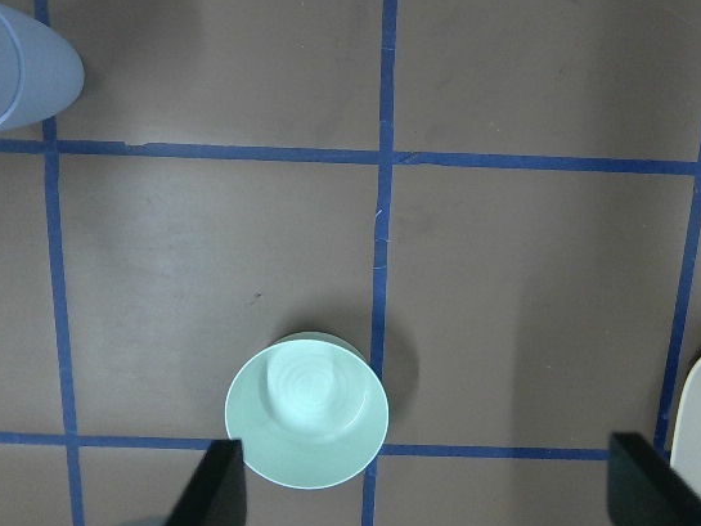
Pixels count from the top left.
**Question:** fingertips to the cups at pixel column 9, row 72 under 42 cm?
**Answer:** yep

